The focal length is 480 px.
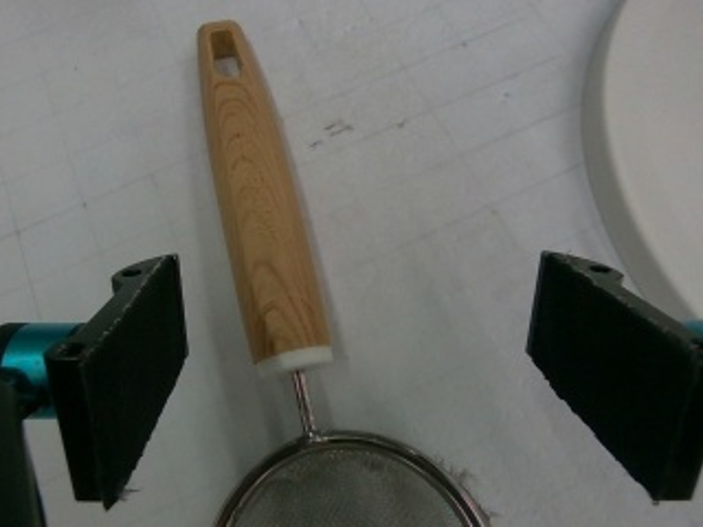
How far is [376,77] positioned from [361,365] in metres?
0.099

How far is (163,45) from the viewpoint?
17.1 centimetres

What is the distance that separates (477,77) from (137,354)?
0.145 m

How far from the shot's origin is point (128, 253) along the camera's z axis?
0.145 meters

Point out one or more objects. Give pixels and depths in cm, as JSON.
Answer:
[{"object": "handle", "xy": [266, 198], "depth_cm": 13.1}]

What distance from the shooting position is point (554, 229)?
15.1 centimetres

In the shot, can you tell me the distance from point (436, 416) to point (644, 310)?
0.071 metres

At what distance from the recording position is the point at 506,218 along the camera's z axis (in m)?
0.152

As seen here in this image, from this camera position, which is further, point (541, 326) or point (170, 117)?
point (170, 117)

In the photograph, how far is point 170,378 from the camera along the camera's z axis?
0.292ft

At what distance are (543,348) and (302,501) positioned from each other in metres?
0.073

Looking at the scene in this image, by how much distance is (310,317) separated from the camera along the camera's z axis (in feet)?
0.397

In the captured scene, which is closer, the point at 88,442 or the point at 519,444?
the point at 88,442

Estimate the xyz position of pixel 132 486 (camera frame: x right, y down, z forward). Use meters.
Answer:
(-0.059, 0.061, 0.124)

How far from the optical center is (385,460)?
0.413 ft

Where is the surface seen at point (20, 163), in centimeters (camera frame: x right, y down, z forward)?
(-11.4, -3.5, 15.4)

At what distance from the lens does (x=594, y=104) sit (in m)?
0.159

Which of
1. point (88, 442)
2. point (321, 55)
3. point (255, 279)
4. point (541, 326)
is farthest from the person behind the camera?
point (321, 55)
